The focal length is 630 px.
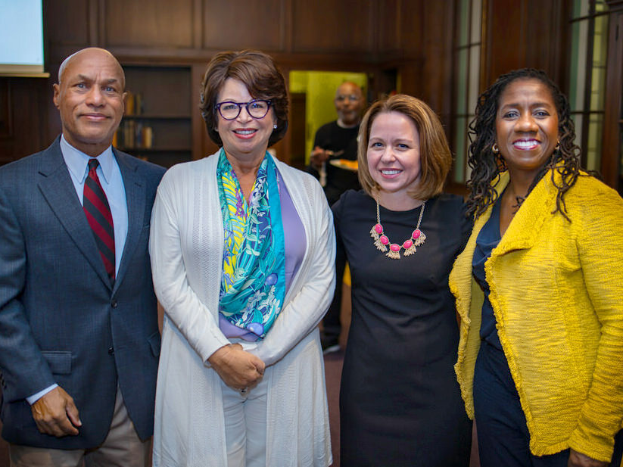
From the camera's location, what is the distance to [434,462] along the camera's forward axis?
6.13 feet

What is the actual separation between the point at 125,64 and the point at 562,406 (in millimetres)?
6419

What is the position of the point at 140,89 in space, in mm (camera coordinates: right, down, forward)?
(-1985, -1669, 7319)

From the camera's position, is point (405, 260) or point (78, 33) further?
point (78, 33)

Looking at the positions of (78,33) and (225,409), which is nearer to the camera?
(225,409)

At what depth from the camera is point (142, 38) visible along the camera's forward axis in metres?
6.93

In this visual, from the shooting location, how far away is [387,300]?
72.7 inches

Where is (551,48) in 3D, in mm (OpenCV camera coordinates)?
(1891, -1462, 4993)

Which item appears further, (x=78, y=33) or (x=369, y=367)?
(x=78, y=33)

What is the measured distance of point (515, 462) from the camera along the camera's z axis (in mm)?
1718

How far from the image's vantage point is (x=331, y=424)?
3.28 meters

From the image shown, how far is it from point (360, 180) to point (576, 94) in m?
3.41

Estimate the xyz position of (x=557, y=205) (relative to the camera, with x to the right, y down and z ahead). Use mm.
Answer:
(629, -72, 1621)

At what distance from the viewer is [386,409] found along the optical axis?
6.17 feet

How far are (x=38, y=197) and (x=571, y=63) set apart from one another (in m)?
4.33

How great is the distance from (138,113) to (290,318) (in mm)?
5933

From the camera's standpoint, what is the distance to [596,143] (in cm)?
453

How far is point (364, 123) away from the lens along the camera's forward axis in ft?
6.40

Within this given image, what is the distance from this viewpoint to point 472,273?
1.78 metres

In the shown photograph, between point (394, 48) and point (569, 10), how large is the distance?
2502 mm

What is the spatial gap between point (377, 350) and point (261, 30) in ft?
19.6
